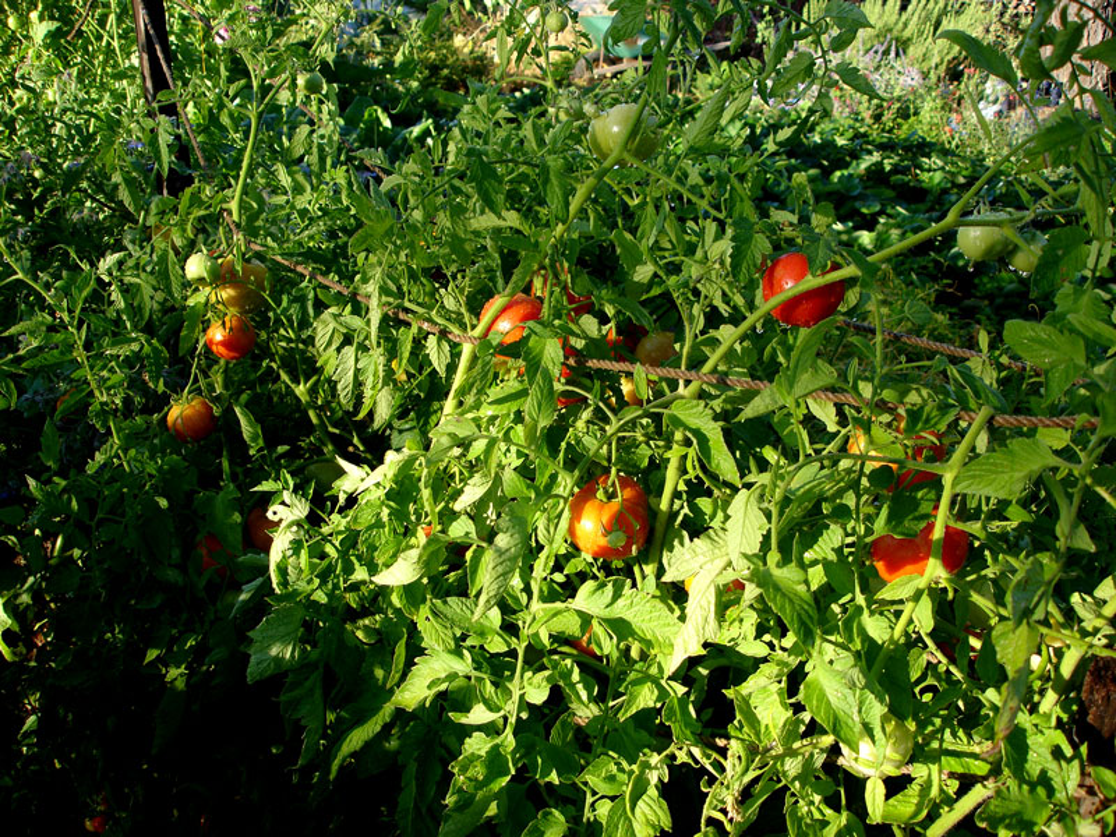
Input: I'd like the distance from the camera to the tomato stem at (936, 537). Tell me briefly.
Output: 75.9 centimeters or so.
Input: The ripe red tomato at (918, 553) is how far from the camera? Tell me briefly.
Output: Roughly 87.8 centimeters from the viewpoint.
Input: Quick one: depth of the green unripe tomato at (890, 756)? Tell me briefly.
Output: About 85.1 centimeters.
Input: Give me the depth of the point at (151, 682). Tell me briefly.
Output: Around 121.8 centimeters.
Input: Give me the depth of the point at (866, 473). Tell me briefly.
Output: The depth is 85.7 centimeters.
